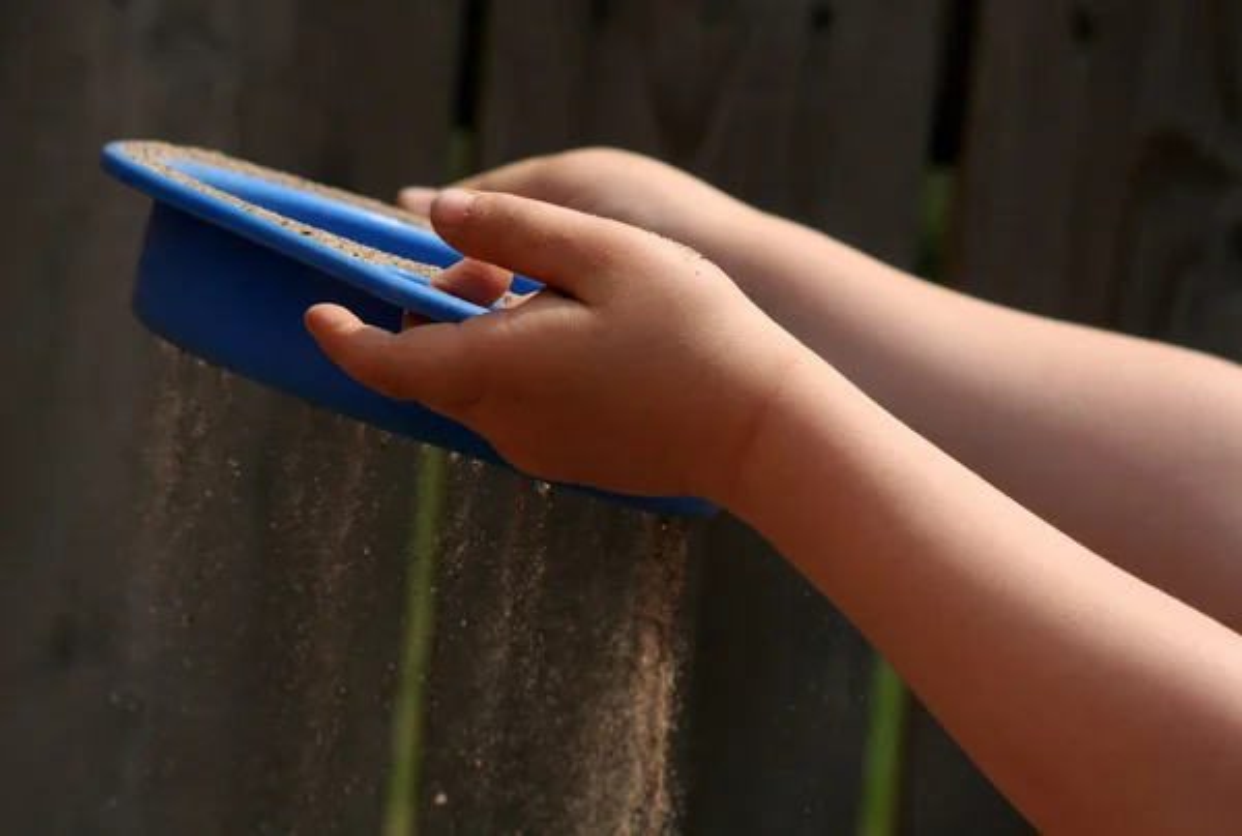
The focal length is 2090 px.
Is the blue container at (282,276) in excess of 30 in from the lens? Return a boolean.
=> false
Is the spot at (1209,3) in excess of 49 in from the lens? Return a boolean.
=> false
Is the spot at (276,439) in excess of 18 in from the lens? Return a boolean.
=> true
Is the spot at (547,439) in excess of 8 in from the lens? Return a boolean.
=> true
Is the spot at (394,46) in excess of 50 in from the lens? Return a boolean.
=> false
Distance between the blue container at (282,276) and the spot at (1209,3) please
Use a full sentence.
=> The straight-line distance between the blue container at (282,276) and the spot at (1209,3) is 0.352 m.
